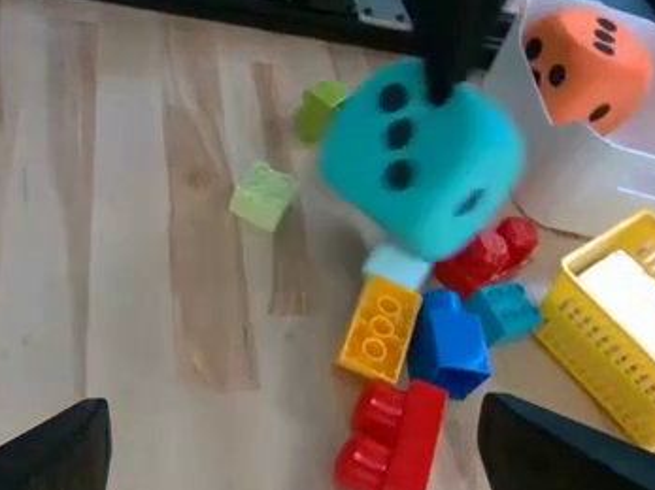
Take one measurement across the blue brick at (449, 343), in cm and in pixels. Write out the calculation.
True span ≈ 4.0 cm
Edges: (413, 333), (488, 355)
Span in pixels = √((488 − 413)² + (355 − 333)²) = 78 px
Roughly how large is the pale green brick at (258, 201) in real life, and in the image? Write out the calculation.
True span ≈ 3.5 cm
Edges: (247, 221), (276, 172)
Span in pixels = √((276 − 247)² + (221 − 172)²) = 57 px
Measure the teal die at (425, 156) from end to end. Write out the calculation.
True span ≈ 10.1 cm
Edges: (352, 96), (496, 215)
Span in pixels = √((496 − 352)² + (215 − 96)²) = 187 px
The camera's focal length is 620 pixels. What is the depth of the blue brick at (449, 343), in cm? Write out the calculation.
Distance from the camera = focal length × true span ÷ span in pixels = 620 × 4.0 ÷ 78 = 31.8 cm
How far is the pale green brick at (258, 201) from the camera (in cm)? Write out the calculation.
Distance from the camera = focal length × true span ÷ span in pixels = 620 × 3.5 ÷ 57 = 38.1 cm
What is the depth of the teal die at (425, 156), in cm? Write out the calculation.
Distance from the camera = focal length × true span ÷ span in pixels = 620 × 10.1 ÷ 187 = 33.5 cm
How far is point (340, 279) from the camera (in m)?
0.371
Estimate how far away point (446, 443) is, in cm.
32.7
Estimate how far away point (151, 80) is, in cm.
43.0
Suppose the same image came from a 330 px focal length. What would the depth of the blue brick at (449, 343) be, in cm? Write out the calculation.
Distance from the camera = focal length × true span ÷ span in pixels = 330 × 4.0 ÷ 78 = 16.9 cm
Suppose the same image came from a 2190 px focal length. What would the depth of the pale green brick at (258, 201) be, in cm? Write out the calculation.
Distance from the camera = focal length × true span ÷ span in pixels = 2190 × 3.5 ÷ 57 = 134.5 cm
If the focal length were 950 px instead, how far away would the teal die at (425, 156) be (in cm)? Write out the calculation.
Distance from the camera = focal length × true span ÷ span in pixels = 950 × 10.1 ÷ 187 = 51.3 cm
